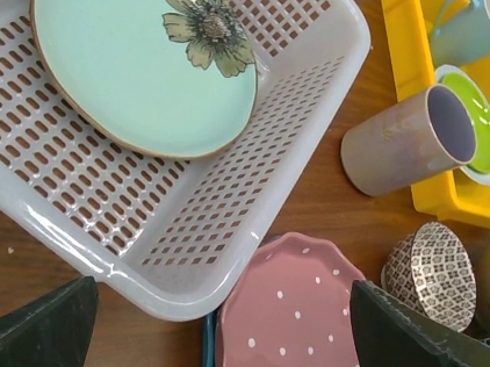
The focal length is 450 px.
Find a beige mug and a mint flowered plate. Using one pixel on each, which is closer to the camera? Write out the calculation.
Beige mug: at (423, 137), depth ≈ 42.6 cm
Mint flowered plate: at (144, 48), depth ≈ 38.4 cm
Compare the depths: 38.4 < 42.6
Closer to the camera: mint flowered plate
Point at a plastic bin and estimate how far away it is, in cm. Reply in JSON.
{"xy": [165, 230], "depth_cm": 34.3}
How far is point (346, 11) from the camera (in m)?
0.414
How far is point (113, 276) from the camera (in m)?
0.222
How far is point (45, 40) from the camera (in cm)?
32.2
